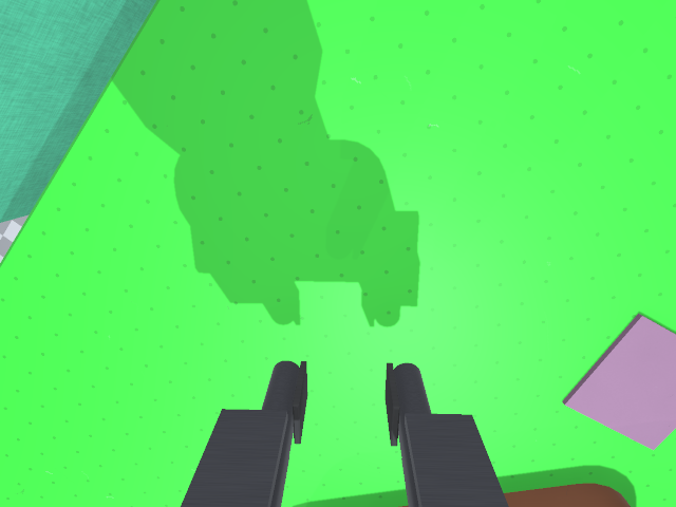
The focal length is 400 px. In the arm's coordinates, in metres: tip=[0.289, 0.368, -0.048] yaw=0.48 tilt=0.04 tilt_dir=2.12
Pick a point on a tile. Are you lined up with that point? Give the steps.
Tile: at (633, 385)
Where the gripper would land: (347, 337)
Offset right in the image ≈ 0.137 m
Offset up in the image ≈ -0.021 m
Image right, in the arm's axes = (cos(yaw), sin(yaw)) = (cos(0.48), sin(0.48)) = (0.887, 0.462)
Image up, in the arm's axes = (-sin(yaw), cos(yaw)) = (-0.462, 0.887)
Move = offset right × image right + offset up × image up = 0.137 × (0.887, 0.462) + (-0.021) × (-0.462, 0.887) = (0.131, 0.045) m
New position = tip + move = (0.289, 0.368) + (0.131, 0.045) = (0.420, 0.413) m
Length of the move = √(0.131² + 0.045²) = 0.139 m
Lined up (within 0.02 m)? 0.139 ≥ 0.02, so no
